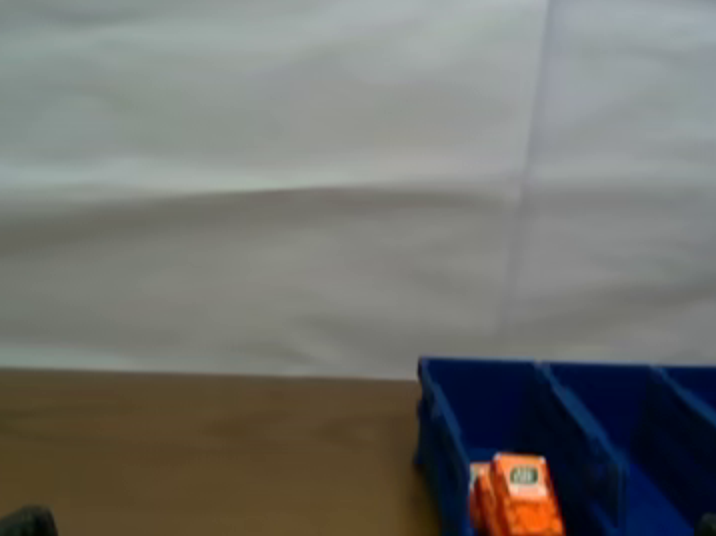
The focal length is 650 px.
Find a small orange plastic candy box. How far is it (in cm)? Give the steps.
Location: (527, 511)
Opposite edges: (495, 499), (555, 499)
Size in pixels = 555 - 495 = 60 px
Actual size ~ 3.8 cm
Depth = focal length * actual size / size in pixels = 650 * 3.8 / 60 = 41.2 cm
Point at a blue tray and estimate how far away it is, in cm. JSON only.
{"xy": [675, 443], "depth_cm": 48.4}
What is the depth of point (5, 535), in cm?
8.8
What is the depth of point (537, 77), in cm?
56.0
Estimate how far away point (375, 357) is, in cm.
63.4
